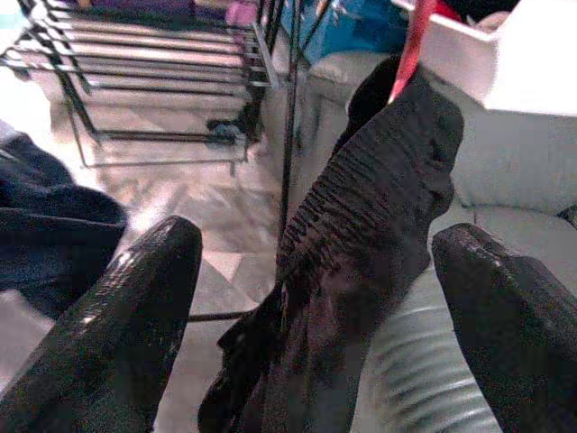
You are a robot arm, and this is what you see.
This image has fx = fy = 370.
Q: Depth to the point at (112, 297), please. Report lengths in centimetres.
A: approximately 6.4 cm
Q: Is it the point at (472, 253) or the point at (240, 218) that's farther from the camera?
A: the point at (240, 218)
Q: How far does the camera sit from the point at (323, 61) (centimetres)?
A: approximately 81.3 cm
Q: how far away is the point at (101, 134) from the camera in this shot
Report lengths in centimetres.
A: approximately 123.6 cm
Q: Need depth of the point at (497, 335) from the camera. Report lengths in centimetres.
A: approximately 7.5 cm
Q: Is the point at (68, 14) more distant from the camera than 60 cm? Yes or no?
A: yes
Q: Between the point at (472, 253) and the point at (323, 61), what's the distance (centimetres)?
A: approximately 80.8 cm
